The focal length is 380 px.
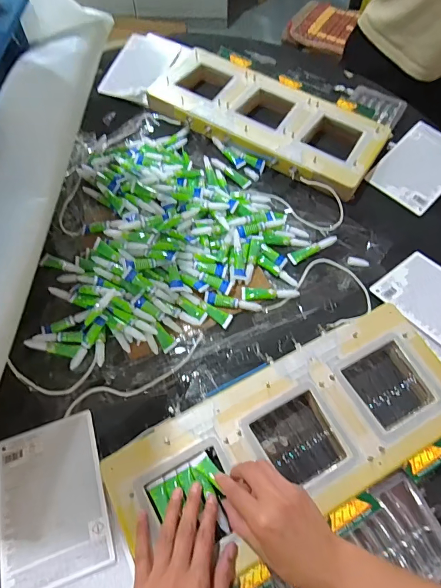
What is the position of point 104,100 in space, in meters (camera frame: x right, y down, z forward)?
(-0.231, -0.384, 0.762)

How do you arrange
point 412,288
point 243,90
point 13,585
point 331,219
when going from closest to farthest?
point 13,585 < point 412,288 < point 331,219 < point 243,90

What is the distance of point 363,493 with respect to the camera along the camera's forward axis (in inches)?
16.65

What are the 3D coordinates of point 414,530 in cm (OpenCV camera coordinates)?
(21.8, 26.5, 43.0)

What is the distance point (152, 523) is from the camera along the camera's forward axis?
404 mm

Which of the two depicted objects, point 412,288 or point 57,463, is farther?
point 412,288

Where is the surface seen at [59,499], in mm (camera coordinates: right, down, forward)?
(-178, 228, 425)

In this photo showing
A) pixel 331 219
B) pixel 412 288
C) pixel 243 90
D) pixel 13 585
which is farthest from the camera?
pixel 243 90

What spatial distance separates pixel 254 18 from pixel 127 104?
1.97 meters

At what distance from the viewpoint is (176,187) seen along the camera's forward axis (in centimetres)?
61.1

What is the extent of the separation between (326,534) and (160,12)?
258.0 centimetres

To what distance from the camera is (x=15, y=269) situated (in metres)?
0.42

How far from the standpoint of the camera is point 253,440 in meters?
0.45

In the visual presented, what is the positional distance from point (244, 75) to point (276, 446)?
2.169ft

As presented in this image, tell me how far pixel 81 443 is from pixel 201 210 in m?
0.37

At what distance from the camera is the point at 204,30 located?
2.09 m

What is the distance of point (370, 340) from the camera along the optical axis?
0.50m

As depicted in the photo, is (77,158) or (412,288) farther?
(77,158)

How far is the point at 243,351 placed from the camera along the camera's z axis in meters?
0.53

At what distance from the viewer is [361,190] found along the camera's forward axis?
67.6cm

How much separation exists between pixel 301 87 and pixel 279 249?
35.5 centimetres

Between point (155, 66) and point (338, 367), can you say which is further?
point (155, 66)

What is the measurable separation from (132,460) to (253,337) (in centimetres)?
22.3
